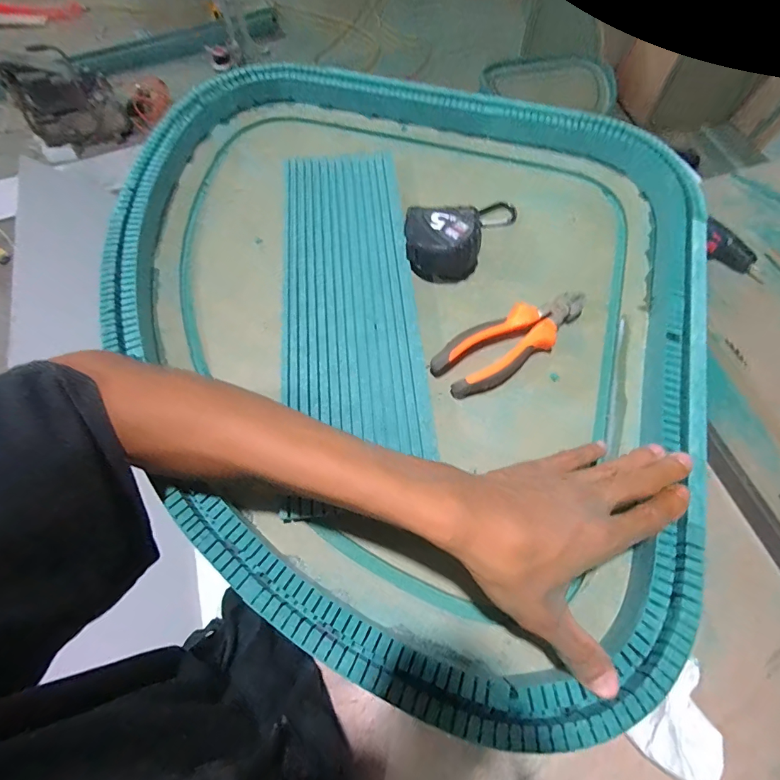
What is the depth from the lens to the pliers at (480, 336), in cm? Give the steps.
Opposite edges: (435, 377), (584, 296)
Physical size across the line of sight ≈ 15.1 cm
Apparent size = √((584 − 435)² + (377 − 296)²) = 170 px
Focal length ≈ 410 px
Distance = focal length × physical size / apparent size = 410 × 15.1 / 170 = 36.4 cm
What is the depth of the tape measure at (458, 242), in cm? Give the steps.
Opposite edges: (404, 220), (515, 220)
Physical size across the line of sight ≈ 11.2 cm
Apparent size = 515 − 404 = 111 px
Distance = focal length × physical size / apparent size = 410 × 11.2 / 111 = 41.4 cm
